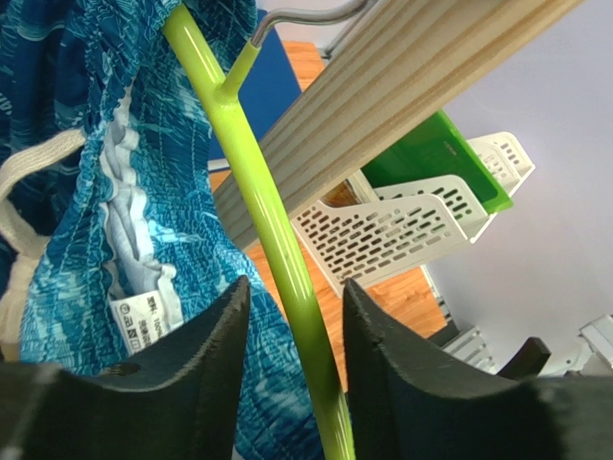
1. More than 10cm between the camera and the spot at pixel 403,125?
yes
2. what is the distance from camera to the spot at pixel 257,107 minus the distance to the spot at pixel 165,153
53cm
3. Calculate the distance from the spot at pixel 422,395 to the spot at pixel 567,186.
84cm
